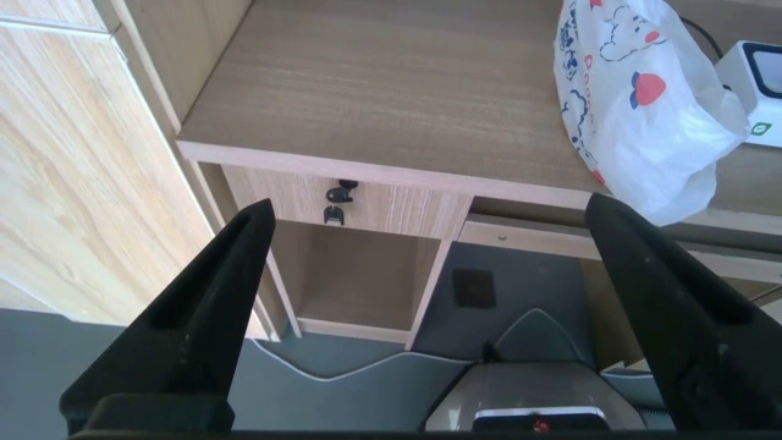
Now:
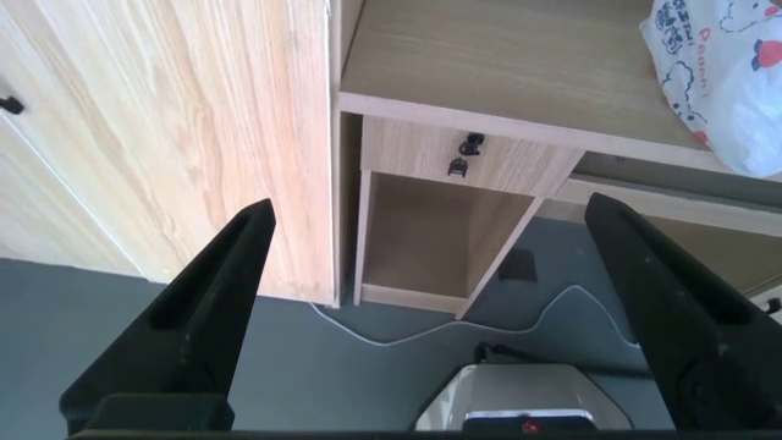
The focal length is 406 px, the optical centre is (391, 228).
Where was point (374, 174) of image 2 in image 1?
hidden
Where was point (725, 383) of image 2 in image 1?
on the gripper
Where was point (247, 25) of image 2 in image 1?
[42, 72]
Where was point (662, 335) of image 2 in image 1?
on the gripper
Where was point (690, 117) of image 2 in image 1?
[587, 155]
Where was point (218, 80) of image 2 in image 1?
[41, 130]
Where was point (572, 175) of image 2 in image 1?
[471, 217]
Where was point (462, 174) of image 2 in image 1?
[340, 221]
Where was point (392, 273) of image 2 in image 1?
[330, 304]
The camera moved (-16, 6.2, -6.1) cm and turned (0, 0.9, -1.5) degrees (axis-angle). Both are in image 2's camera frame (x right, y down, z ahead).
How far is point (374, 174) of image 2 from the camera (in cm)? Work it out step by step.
Match in image 1: hidden, so can't triangulate
Depth by eye ~ 63.3 cm
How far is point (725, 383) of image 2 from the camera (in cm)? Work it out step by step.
Match in image 1: it moves with the camera, so can't triangulate
Depth by eye ~ 7.5 cm
